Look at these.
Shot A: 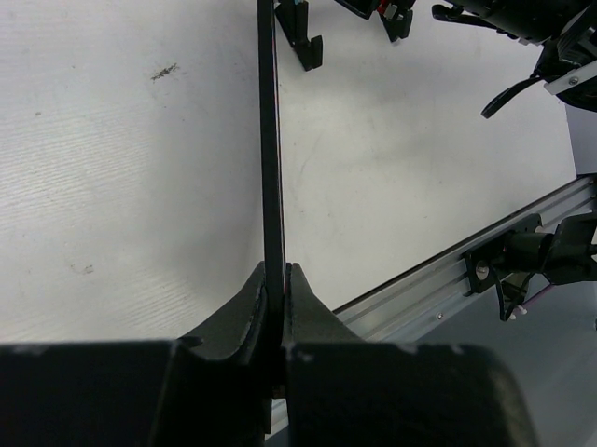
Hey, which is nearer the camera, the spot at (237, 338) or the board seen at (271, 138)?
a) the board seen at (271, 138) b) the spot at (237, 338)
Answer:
b
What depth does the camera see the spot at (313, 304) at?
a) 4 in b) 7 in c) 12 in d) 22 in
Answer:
a
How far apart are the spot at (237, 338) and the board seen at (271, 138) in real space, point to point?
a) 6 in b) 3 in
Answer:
b
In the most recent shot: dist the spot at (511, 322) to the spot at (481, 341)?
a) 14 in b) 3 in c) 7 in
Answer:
b
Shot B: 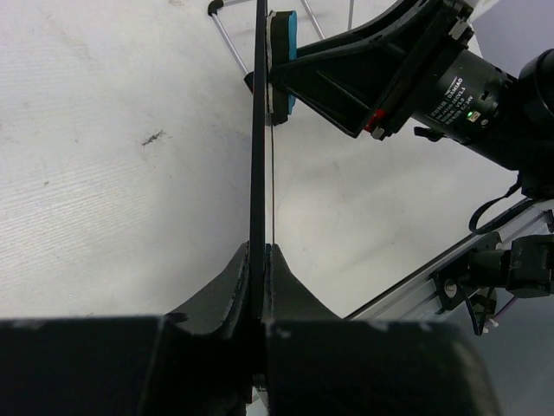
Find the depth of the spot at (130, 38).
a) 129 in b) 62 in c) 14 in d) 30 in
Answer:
c
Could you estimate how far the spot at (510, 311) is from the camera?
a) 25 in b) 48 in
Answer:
a
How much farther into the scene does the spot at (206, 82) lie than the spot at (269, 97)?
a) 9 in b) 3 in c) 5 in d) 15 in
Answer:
c
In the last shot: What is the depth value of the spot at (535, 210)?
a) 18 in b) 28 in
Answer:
b
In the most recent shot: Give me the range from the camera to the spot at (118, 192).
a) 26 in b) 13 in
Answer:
b
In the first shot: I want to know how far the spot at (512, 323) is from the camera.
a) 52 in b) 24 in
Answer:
b
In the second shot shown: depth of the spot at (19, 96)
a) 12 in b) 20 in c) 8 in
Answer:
a
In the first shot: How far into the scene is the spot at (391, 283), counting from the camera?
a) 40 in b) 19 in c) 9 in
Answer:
b
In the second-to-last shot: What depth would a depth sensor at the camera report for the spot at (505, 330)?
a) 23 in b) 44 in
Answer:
a
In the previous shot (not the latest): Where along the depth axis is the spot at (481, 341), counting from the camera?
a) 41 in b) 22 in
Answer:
b
